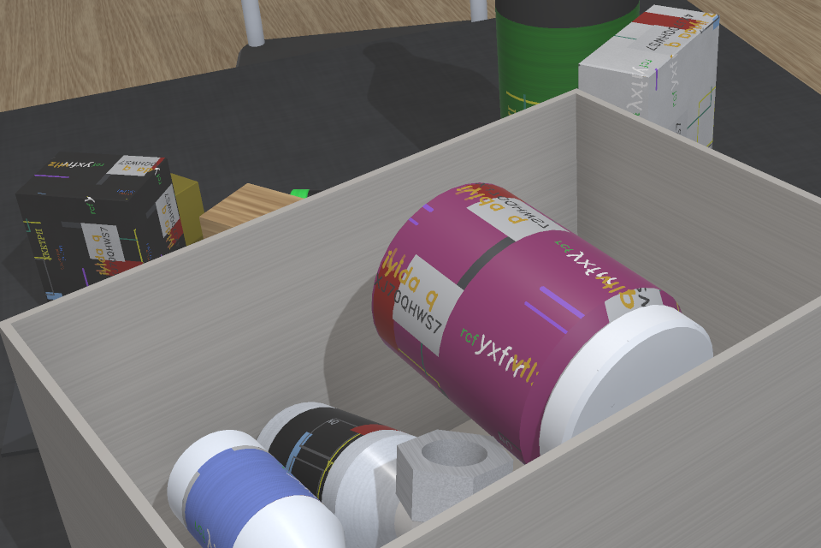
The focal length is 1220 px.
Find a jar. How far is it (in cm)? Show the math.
Position in the image: (525, 319)
Opposite edges: (458, 407), (595, 247)
Size in the image = sqrt((595 - 458)^2 + (407 - 247)^2) = 211 px
Actual size: about 8.2 cm
Distance from the camera = focal length * actual size / size in the image = 1220 * 8.2 / 211 = 47.4 cm
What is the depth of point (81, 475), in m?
0.447
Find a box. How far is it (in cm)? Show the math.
Position in the image: (98, 217)
Opposite edges: (27, 235), (174, 190)
Size in the image = sqrt((174 - 27)^2 + (235 - 190)^2) = 154 px
Actual size: about 9.2 cm
Distance from the camera = focal length * actual size / size in the image = 1220 * 9.2 / 154 = 72.9 cm
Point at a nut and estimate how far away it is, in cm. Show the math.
Position in the image: (443, 483)
Opposite edges: (396, 492), (492, 437)
Size in the image = sqrt((492 - 396)^2 + (492 - 437)^2) = 111 px
Actual size: about 4.2 cm
Distance from the camera = focal length * actual size / size in the image = 1220 * 4.2 / 111 = 46.2 cm
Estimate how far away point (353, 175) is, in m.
0.911
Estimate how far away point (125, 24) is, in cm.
349.1
